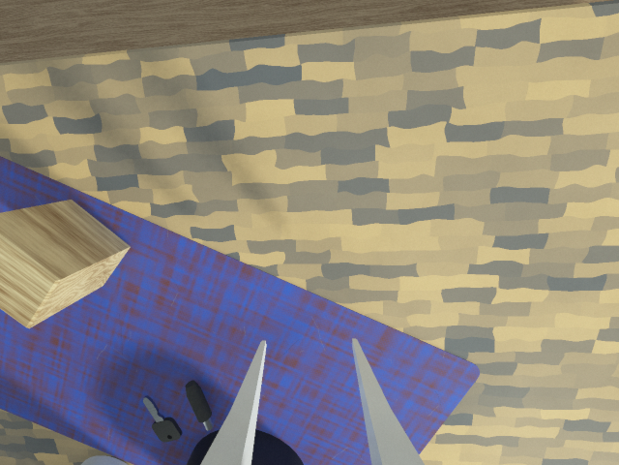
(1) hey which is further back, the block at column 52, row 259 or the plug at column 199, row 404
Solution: the plug
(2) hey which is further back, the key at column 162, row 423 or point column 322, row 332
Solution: the key at column 162, row 423
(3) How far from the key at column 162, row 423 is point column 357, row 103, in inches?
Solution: approx. 10.4 in
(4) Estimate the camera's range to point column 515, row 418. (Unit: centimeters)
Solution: approx. 19.6 cm
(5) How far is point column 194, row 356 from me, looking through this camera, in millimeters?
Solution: approx. 208 mm
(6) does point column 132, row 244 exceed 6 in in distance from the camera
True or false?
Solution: true
